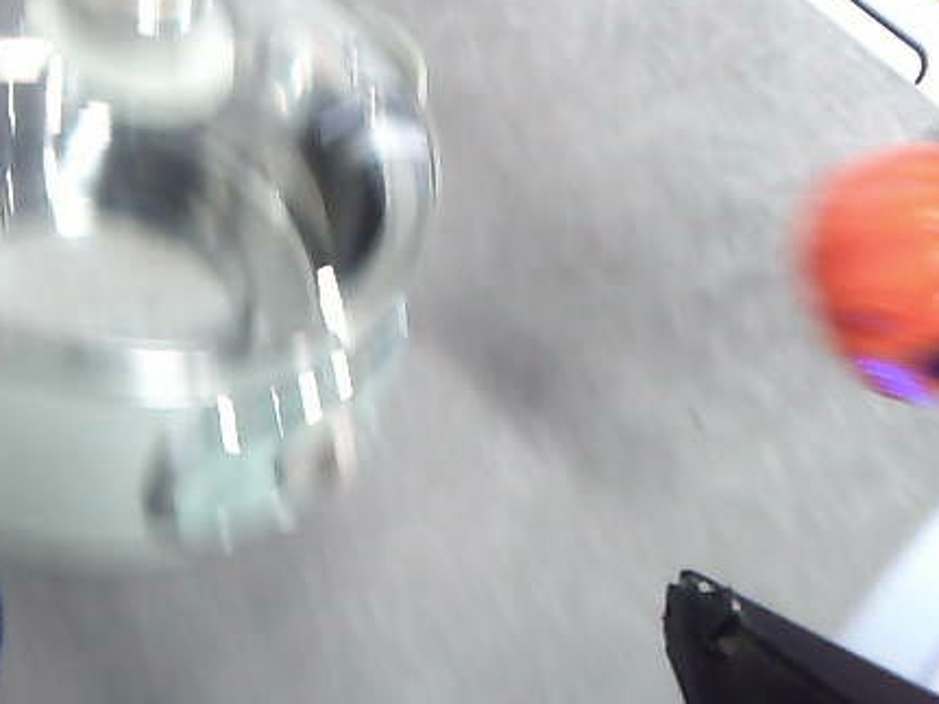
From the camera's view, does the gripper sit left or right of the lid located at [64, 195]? right
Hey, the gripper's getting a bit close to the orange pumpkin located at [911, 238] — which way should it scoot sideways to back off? left
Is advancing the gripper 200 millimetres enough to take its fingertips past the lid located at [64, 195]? no
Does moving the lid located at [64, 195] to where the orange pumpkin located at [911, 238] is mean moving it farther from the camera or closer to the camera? closer
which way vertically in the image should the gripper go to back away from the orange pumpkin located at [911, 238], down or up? down
